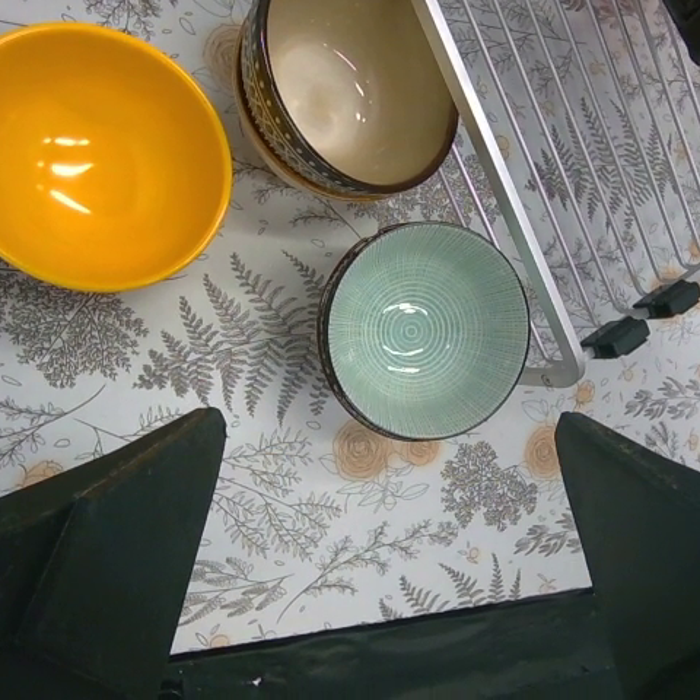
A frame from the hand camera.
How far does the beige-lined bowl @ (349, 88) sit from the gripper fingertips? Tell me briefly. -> 22.3 centimetres.
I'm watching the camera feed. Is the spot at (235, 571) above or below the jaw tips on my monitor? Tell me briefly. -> The spot at (235, 571) appears below the jaw tips in the image.
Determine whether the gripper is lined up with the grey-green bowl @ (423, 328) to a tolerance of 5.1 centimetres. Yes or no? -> no
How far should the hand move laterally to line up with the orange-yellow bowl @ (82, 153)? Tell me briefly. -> Around 14.5 centimetres left.
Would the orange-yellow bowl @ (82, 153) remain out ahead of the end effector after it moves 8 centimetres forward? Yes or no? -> yes
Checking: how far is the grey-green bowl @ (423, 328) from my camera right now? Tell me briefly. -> It's 32.0 centimetres away.
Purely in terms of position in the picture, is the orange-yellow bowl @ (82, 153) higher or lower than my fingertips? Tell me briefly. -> The orange-yellow bowl @ (82, 153) is higher in the picture.
